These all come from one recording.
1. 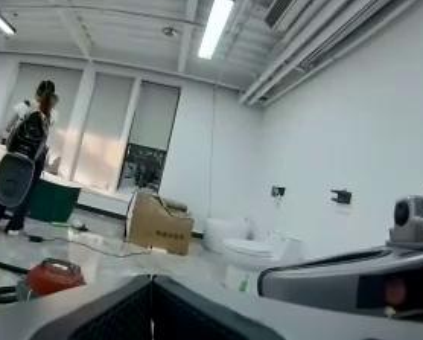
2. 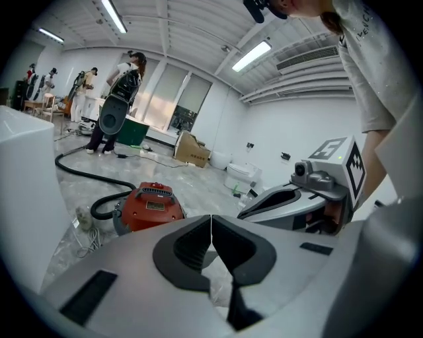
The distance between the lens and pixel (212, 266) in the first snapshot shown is 8.7 feet.
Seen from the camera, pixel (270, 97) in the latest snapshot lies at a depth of 7.7 feet.
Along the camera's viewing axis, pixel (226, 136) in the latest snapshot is 11.5 feet out.
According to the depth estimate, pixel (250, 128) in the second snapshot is 9.7 feet from the camera.
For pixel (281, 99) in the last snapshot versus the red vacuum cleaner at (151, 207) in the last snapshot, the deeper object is pixel (281, 99) in the last snapshot.
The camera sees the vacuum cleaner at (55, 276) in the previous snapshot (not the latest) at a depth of 2.2 feet.
